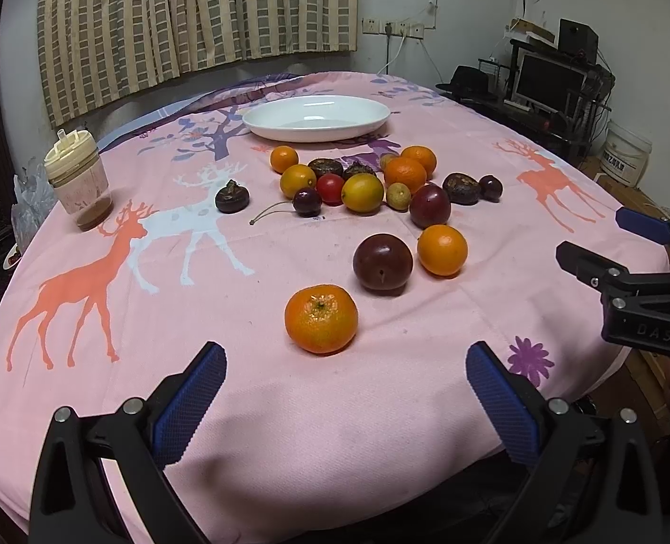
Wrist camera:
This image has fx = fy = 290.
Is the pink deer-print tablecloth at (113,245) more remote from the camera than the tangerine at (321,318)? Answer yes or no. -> Yes
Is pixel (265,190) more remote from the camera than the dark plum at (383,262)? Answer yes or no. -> Yes
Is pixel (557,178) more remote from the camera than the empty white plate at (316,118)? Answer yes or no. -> No
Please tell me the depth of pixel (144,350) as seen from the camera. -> 17.1 centimeters, roughly.
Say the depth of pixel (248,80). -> I'd say 61.5 centimeters.
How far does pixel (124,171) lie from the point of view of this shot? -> Maybe 38.8 centimeters.
